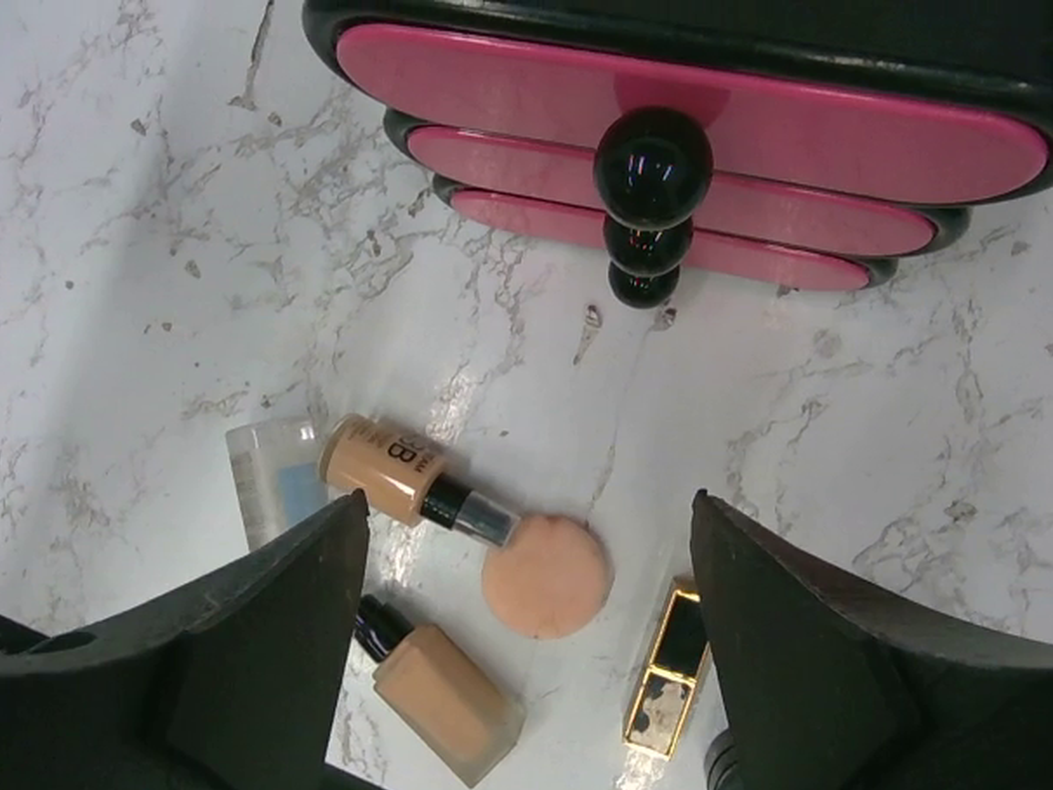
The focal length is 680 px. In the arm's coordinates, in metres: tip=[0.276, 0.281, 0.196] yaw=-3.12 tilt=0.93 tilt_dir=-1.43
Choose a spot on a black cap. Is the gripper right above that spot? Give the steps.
Black cap: pixel (383, 625)
Where the gripper would land: (589, 481)
Error right in the image ≈ -0.096 m
Error up in the image ≈ -0.067 m
Image right, in the arm's axes = (cos(yaw), sin(yaw)) = (cos(-3.12), sin(-3.12)) = (-1.000, -0.022)
Image up, in the arm's axes = (-sin(yaw), cos(yaw)) = (0.022, -1.000)
Move = error right · image right + error up · image up = -0.096 · (-1.000, -0.022) + (-0.067) · (0.022, -1.000) = (0.095, 0.069) m
Goal = tip + move = (0.276, 0.281) + (0.095, 0.069) = (0.371, 0.350) m
Distance to move = √(0.095² + 0.069²) = 0.117 m
Lined up (within 0.02 m)? 0.117 ≥ 0.02, so no
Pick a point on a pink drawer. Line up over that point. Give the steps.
Pink drawer: pixel (892, 148)
Where the gripper would land: (589, 481)
Error right in the image ≈ 0.085 m
Error up in the image ≈ 0.085 m
Image right, in the arm's axes = (cos(yaw), sin(yaw)) = (cos(-3.12), sin(-3.12)) = (-1.000, -0.022)
Image up, in the arm's axes = (-sin(yaw), cos(yaw)) = (0.022, -1.000)
Move = error right · image right + error up · image up = 0.085 · (-1.000, -0.022) + 0.085 · (0.022, -1.000) = (-0.083, -0.087) m
Goal = tip + move = (0.276, 0.281) + (-0.083, -0.087) = (0.193, 0.194) m
Distance to move = √((-0.083)² + (-0.087)²) = 0.120 m
Lined up already (within 0.02 m)? 0.120 ≥ 0.02, so no
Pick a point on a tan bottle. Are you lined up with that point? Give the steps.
Tan bottle: pixel (428, 681)
Where the gripper would land: (589, 481)
Error right in the image ≈ -0.072 m
Error up in the image ≈ -0.090 m
Image right, in the arm's axes = (cos(yaw), sin(yaw)) = (cos(-3.12), sin(-3.12)) = (-1.000, -0.022)
Image up, in the arm's axes = (-sin(yaw), cos(yaw)) = (0.022, -1.000)
Move = error right · image right + error up · image up = -0.072 · (-1.000, -0.022) + (-0.090) · (0.022, -1.000) = (0.070, 0.092) m
Goal = tip + move = (0.276, 0.281) + (0.070, 0.092) = (0.346, 0.373) m
Distance to move = √(0.070² + 0.092²) = 0.116 m
Lined up (within 0.02 m)? 0.116 ≥ 0.02, so no
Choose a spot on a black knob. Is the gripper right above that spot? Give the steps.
Black knob: pixel (652, 165)
Where the gripper would land: (589, 481)
Error right in the image ≈ 0.028 m
Error up in the image ≈ 0.084 m
Image right, in the arm's axes = (cos(yaw), sin(yaw)) = (cos(-3.12), sin(-3.12)) = (-1.000, -0.022)
Image up, in the arm's axes = (-sin(yaw), cos(yaw)) = (0.022, -1.000)
Move = error right · image right + error up · image up = 0.028 · (-1.000, -0.022) + 0.084 · (0.022, -1.000) = (-0.026, -0.085) m
Goal = tip + move = (0.276, 0.281) + (-0.026, -0.085) = (0.250, 0.196) m
Distance to move = √((-0.026)² + (-0.085)²) = 0.089 m
Lined up (within 0.02 m)? 0.089 ≥ 0.02, so no
